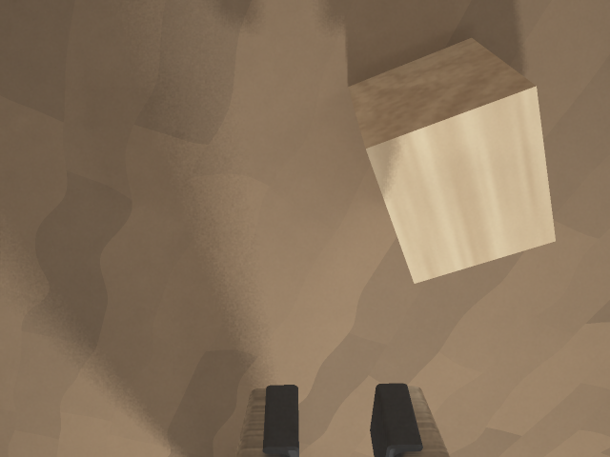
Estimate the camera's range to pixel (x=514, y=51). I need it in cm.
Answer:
Maybe 16.5 centimetres.
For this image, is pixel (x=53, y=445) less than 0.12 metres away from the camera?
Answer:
no
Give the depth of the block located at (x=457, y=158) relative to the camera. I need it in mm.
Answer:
129 millimetres or so.
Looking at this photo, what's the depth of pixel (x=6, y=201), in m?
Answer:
Depth: 0.196 metres.
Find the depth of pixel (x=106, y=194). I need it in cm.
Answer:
I'd estimate 19.5 centimetres.
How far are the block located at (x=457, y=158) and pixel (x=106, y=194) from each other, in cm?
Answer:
It comes to 14.0 centimetres.
